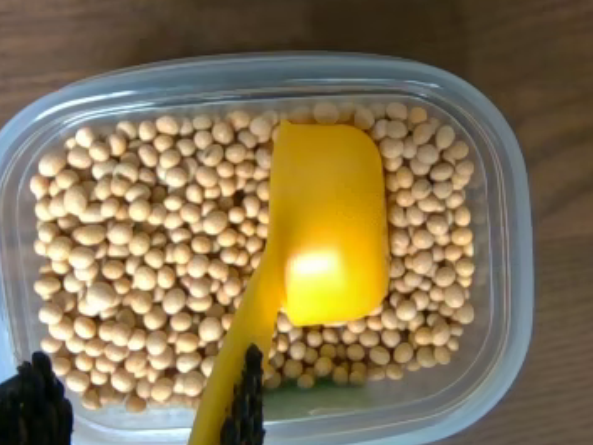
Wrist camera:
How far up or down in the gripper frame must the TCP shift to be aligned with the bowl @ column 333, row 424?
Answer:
down by 61 mm
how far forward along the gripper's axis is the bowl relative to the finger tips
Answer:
54 mm
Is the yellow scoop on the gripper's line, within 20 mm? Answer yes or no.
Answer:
yes
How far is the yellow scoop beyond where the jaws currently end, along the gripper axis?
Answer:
60 mm
